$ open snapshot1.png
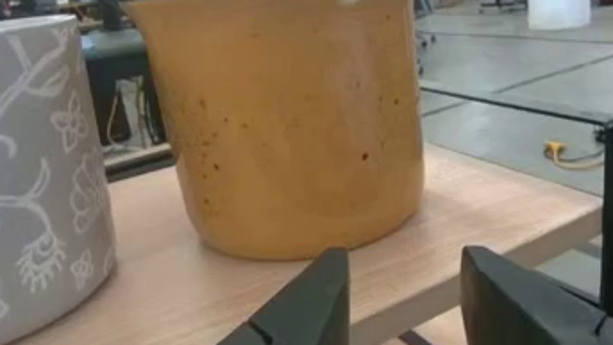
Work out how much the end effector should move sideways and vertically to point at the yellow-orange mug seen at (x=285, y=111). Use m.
left: 0.031 metres, then up: 0.007 metres
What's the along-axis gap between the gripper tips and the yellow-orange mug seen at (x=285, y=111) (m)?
0.087 metres
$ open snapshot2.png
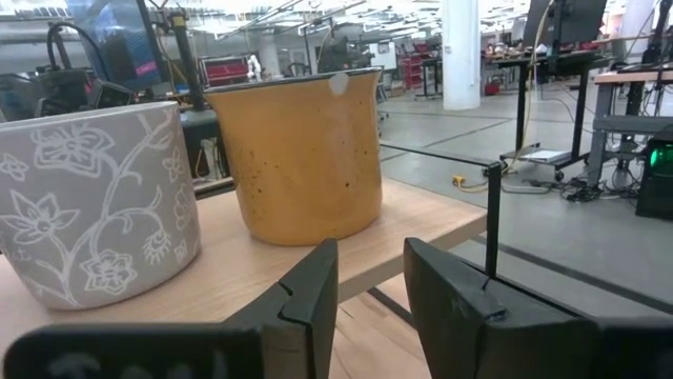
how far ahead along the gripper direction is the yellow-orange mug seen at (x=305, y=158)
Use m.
0.087 metres
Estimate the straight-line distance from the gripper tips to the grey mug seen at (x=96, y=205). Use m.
0.127 metres
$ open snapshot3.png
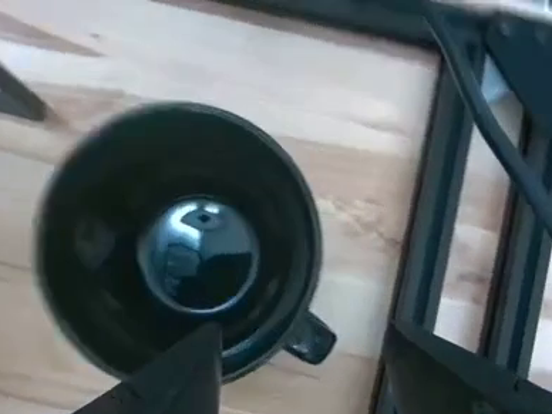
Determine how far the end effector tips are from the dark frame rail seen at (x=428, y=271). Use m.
0.167 metres
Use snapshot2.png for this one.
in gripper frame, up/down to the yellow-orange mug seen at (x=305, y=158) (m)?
up: 0.007 metres
